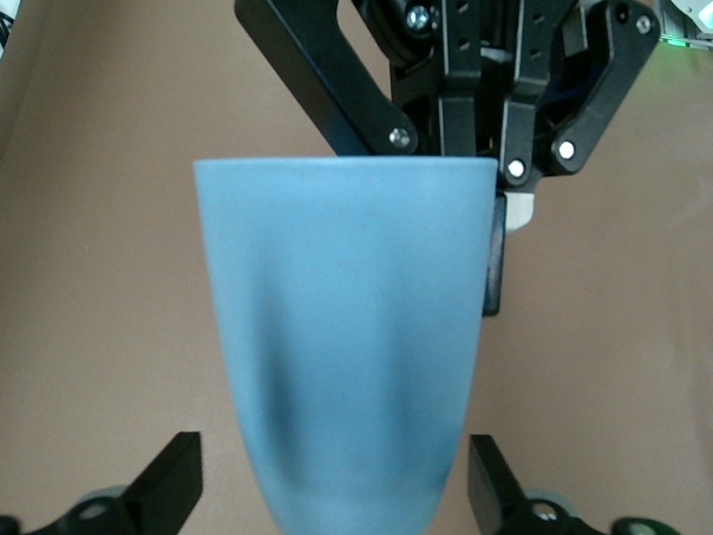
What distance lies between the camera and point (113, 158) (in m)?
0.58

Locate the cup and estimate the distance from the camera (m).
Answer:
(340,337), 0.100 m

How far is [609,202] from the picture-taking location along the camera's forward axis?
2.061ft

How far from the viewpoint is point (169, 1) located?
646 millimetres

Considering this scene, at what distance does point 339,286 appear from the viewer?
96mm

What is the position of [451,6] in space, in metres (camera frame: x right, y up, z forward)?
(0.023, 0.064, 0.112)

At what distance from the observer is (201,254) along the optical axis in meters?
0.56

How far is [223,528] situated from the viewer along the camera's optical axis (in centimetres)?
48.1

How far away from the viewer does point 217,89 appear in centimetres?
61.6

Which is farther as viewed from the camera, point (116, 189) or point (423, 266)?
point (116, 189)

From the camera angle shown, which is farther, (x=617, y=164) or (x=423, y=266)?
(x=617, y=164)

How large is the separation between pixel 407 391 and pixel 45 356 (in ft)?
1.78

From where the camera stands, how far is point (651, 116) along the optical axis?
674 mm

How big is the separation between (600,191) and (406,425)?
63.2cm

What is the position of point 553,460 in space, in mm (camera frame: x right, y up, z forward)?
(232, -227, 530)

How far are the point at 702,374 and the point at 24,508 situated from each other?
0.80 metres

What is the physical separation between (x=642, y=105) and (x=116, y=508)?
809 mm

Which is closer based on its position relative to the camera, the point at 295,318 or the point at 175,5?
the point at 295,318
